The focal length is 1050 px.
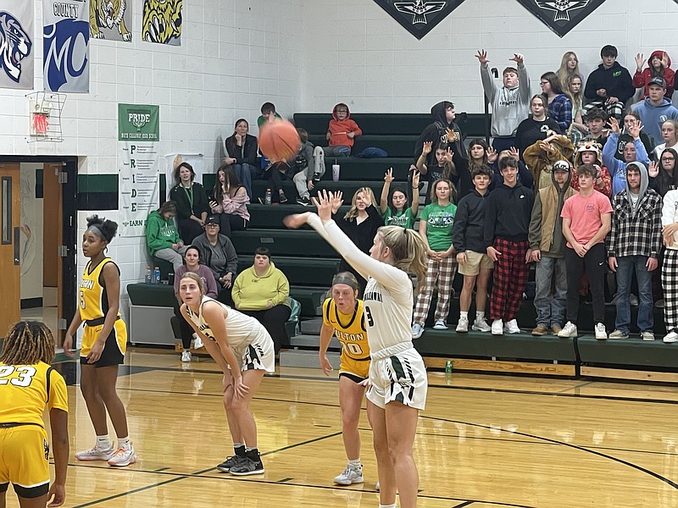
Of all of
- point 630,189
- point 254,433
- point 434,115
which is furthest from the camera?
point 434,115

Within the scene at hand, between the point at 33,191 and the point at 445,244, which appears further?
the point at 33,191

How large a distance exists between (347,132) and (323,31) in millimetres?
2219

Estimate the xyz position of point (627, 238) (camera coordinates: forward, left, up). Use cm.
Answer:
(1085, -298, 16)

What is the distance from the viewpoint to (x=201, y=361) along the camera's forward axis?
486 inches

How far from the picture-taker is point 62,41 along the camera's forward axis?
1235 centimetres

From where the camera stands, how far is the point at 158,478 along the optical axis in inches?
279

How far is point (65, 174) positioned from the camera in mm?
12812

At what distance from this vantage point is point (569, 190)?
11.2m

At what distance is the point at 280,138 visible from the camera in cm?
938

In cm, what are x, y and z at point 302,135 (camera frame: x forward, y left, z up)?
(1417, 49, 160)

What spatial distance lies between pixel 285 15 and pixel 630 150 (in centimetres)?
706

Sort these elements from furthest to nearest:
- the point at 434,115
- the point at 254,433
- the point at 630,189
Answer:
the point at 434,115 > the point at 630,189 > the point at 254,433

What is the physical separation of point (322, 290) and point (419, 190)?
7.16 feet

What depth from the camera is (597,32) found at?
49.5ft

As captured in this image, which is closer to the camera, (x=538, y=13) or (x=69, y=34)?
(x=69, y=34)

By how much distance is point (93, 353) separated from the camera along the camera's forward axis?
720 centimetres

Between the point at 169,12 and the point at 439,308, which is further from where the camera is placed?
the point at 169,12

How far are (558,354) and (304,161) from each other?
17.0 feet

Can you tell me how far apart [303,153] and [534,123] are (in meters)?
3.50

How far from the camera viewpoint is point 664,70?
45.2ft

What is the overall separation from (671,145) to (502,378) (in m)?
3.27

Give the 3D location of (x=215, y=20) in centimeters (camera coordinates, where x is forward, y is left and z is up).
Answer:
(1501, 176, 334)
